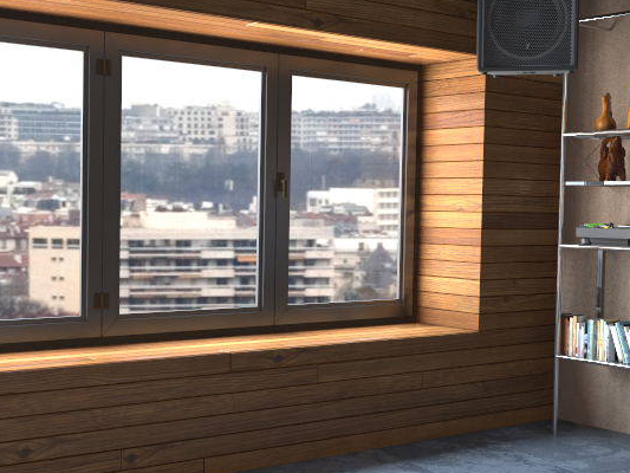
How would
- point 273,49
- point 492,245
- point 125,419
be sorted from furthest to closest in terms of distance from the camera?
point 492,245, point 273,49, point 125,419

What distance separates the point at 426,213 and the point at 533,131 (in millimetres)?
723

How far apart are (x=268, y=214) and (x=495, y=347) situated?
4.72ft

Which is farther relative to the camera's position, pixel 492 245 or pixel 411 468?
pixel 492 245

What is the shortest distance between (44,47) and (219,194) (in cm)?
109

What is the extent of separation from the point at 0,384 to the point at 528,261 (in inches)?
119

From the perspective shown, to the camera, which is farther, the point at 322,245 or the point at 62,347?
the point at 322,245

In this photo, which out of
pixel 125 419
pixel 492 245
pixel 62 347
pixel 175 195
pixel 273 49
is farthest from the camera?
pixel 492 245

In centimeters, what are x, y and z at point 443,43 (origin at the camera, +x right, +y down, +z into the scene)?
(64, -96, 527)

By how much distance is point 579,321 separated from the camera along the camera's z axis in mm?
5436

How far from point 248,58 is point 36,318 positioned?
1.62 metres

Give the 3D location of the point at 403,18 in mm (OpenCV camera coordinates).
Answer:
(425, -1049, 5087)

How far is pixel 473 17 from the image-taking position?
5.39 metres

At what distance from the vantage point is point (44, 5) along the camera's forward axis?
13.8 feet

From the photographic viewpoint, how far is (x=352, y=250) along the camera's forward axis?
5.56 m

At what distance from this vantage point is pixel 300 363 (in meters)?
4.75

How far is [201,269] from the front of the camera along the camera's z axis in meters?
4.96

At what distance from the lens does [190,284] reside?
493 centimetres

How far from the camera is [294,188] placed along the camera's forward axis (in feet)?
17.4

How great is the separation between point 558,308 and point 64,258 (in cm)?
254

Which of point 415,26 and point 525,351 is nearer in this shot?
point 415,26

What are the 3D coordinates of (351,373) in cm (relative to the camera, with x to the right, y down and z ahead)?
(17, 65, 495)

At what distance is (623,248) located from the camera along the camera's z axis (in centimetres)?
515
